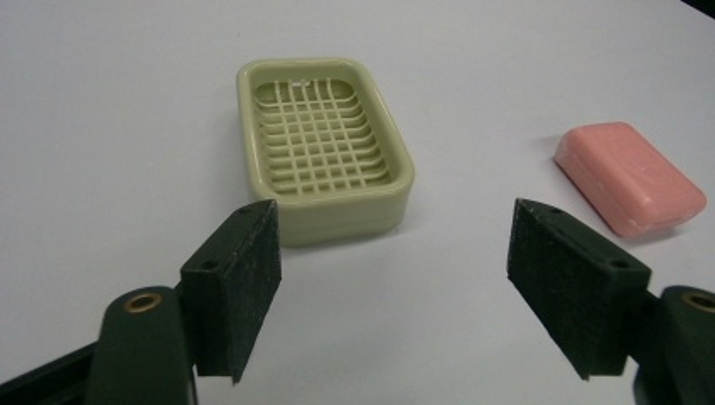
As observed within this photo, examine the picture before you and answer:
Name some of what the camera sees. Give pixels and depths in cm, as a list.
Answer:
- soap dish (326, 144): 21.7 cm

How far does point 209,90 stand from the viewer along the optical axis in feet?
0.851

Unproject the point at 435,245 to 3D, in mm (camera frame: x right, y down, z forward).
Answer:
(43, 24, 203)

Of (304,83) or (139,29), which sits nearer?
(304,83)

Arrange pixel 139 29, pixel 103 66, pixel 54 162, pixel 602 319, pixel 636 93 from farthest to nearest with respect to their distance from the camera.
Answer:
pixel 636 93 → pixel 139 29 → pixel 103 66 → pixel 54 162 → pixel 602 319

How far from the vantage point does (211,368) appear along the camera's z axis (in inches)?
2.82

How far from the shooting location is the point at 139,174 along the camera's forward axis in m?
0.207

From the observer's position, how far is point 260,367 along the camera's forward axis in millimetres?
154

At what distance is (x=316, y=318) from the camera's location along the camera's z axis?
0.558ft

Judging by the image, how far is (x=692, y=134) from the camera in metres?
0.304

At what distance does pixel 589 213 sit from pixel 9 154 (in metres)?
0.347

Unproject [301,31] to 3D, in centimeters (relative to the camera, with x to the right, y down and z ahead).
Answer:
(-5.0, -15.2, 32.4)

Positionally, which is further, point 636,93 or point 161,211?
point 636,93

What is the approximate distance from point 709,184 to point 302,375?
0.315 meters

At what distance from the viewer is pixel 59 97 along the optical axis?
236 millimetres

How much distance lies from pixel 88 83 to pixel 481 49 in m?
0.322

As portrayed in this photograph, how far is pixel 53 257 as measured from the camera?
171 millimetres

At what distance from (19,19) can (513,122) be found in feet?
1.275
